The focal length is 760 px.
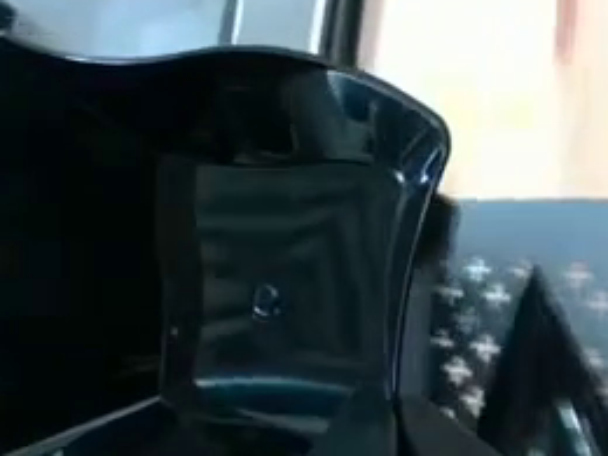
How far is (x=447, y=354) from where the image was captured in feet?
0.733

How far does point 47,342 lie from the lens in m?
0.159

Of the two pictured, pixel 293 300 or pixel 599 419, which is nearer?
pixel 293 300

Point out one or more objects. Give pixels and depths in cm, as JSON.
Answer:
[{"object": "square plate", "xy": [192, 312], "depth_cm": 16.6}]

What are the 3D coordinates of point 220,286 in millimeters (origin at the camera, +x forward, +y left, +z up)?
(164, 18, -13)

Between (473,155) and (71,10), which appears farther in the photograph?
(71,10)

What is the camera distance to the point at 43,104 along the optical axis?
15.5 centimetres

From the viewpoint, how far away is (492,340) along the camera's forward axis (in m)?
0.216

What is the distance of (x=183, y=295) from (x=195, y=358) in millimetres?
14

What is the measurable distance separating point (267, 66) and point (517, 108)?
12.76 inches

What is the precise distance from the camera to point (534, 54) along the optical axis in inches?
17.39

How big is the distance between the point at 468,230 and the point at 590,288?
4.5 cm

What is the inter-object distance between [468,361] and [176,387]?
0.092 meters

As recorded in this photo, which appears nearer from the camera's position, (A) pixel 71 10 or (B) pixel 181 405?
(B) pixel 181 405

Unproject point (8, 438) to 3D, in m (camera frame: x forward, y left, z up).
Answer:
(0.152, 0.060, -0.043)

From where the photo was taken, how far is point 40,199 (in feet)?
0.521

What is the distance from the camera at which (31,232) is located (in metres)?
0.158

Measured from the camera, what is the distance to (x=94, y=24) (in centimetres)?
246.8
